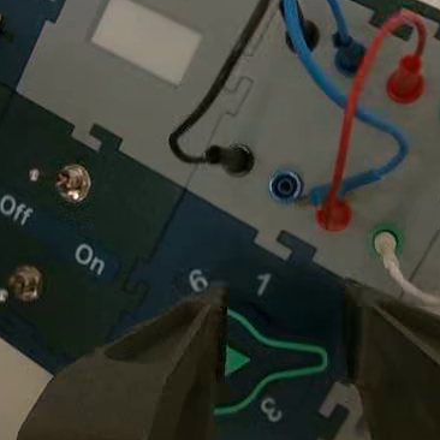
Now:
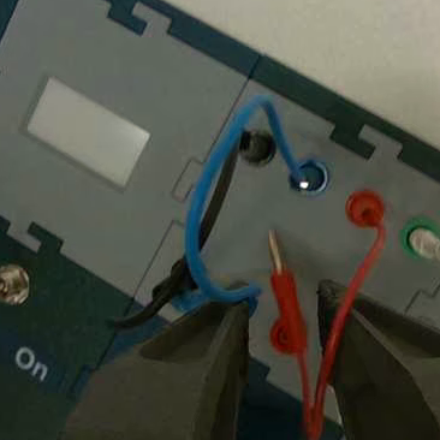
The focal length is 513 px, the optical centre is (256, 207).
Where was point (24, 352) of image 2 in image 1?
[83, 248]
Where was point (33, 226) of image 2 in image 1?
[94, 127]
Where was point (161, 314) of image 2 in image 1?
[212, 202]
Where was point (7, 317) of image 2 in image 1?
[69, 216]
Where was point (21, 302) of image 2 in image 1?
[81, 199]
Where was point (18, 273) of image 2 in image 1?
[80, 172]
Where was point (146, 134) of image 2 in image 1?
[199, 35]
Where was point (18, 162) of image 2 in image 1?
[83, 70]
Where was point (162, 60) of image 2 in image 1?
out of view
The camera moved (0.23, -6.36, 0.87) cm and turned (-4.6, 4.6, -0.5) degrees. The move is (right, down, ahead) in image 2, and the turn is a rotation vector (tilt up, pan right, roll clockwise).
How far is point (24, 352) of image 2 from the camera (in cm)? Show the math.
Same point in image 1: (83, 248)
Lens distortion: small
Corrected for the turn = (83, 248) rotated by (4.6, -4.6, 0.5) degrees = (36, 206)
Shift in y = 206 - 352 = -146 px
Pixels from centre = 206 - 207 = -1 px
Depth = (focal length * move down - pixels from centre * move ahead) / shift = (513 * (-6.36) - (-1) * 0.87) / (-146) = (-3262.68 - (-0.87)) / (-146) = -3261.81 / (-146) = 22.3 cm
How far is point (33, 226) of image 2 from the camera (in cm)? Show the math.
Same point in image 1: (94, 127)
Lens distortion: small
Corrected for the turn = (94, 127) rotated by (4.6, -4.6, 0.5) degrees = (45, 79)
Shift in y = 79 - 226 = -147 px
Pixels from centre = 79 - 207 = -128 px
Depth = (focal length * move down - pixels from centre * move ahead) / shift = (513 * (-6.36) - (-128) * 0.87) / (-147) = (-3262.68 - (-111.36)) / (-147) = -3151.32 / (-147) = 21.4 cm
